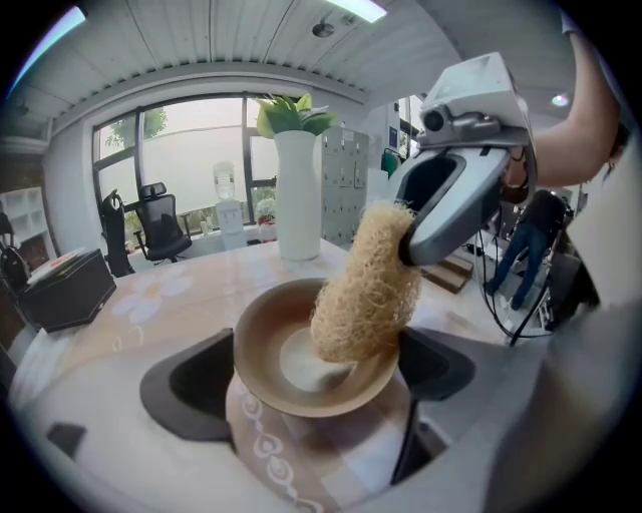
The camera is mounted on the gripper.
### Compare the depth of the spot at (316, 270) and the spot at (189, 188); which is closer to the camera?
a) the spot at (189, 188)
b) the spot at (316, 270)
b) the spot at (316, 270)

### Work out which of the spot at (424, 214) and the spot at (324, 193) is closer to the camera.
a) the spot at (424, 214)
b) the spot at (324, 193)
a) the spot at (424, 214)

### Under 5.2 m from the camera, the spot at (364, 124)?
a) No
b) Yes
b) Yes

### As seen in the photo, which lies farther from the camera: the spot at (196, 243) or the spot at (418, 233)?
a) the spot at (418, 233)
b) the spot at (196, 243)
b) the spot at (196, 243)

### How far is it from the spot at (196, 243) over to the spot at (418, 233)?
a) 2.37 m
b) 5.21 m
a) 2.37 m

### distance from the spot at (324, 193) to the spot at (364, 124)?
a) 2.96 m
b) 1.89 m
b) 1.89 m

